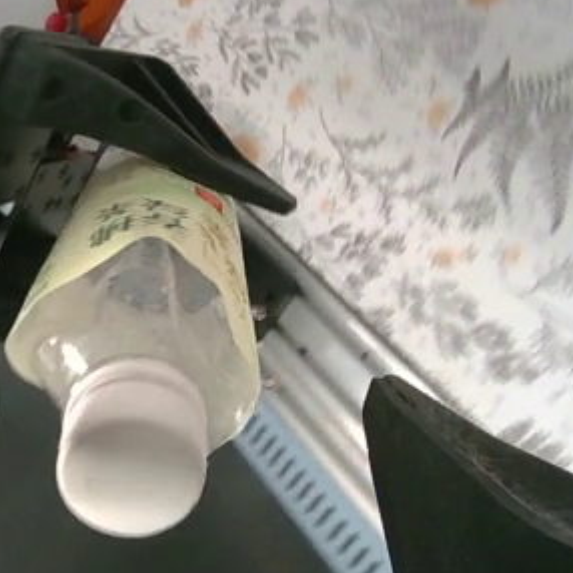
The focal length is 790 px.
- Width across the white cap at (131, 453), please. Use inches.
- 1.1 inches
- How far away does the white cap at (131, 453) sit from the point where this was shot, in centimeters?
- 15.5 centimeters
